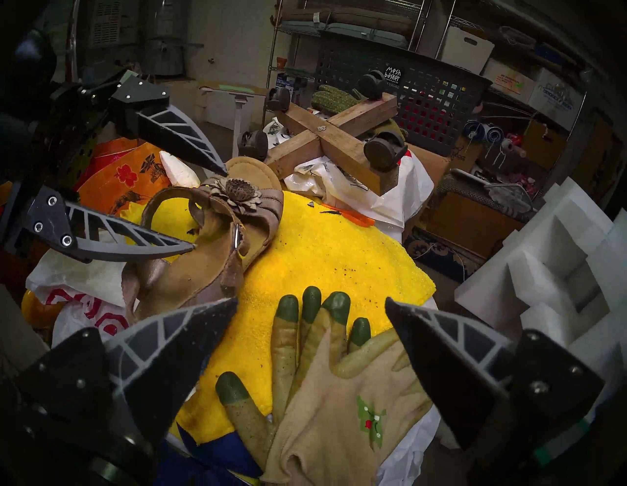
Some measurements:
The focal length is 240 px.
depth of pixel 338,430: 16.0 centimetres.
farther from camera (pixel 487,231 vs pixel 288,57): Pixel 288,57.
pixel 381,13 depth (from camera): 156.2 centimetres.
distance from camera to pixel 416,277: 32.9 centimetres.
deeper object, pixel 364,231 vs pixel 185,430: Pixel 364,231.
